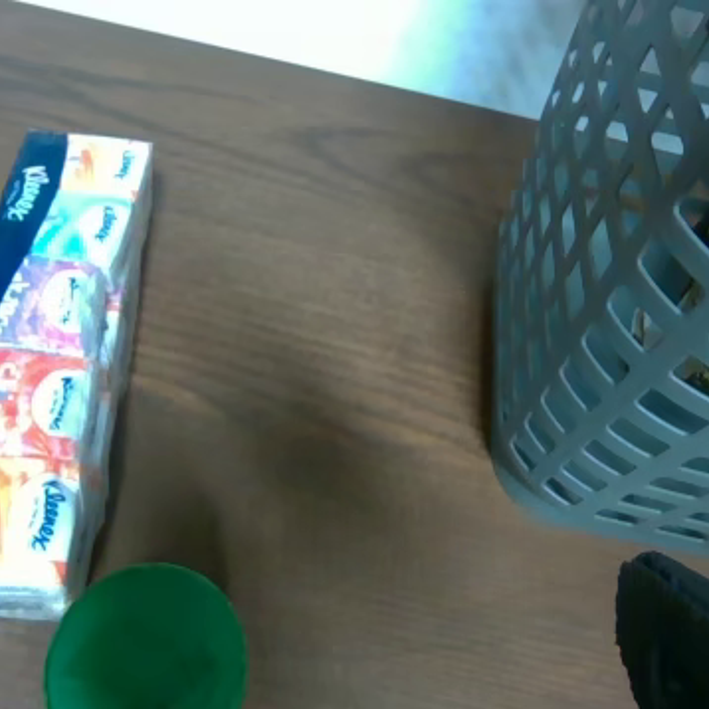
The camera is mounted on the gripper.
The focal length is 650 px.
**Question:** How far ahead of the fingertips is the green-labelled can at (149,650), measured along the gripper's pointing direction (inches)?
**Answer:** Close to 3.0 inches.

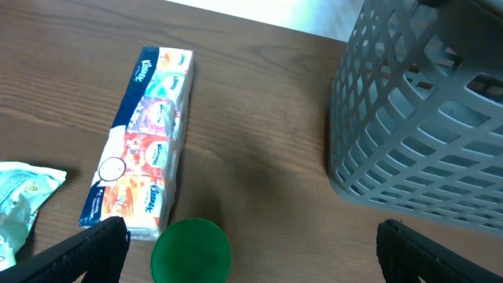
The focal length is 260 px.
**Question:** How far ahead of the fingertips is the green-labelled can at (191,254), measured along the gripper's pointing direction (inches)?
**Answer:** Close to 3.0 inches.

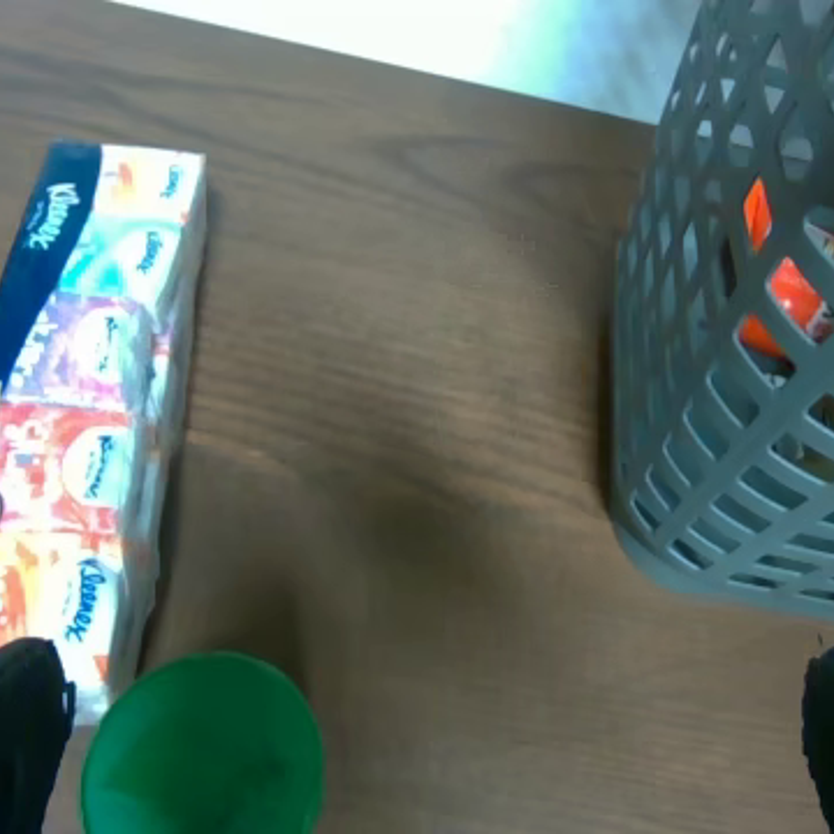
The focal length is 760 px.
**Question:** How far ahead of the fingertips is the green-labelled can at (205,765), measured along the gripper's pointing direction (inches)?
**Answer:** Close to 2.9 inches.

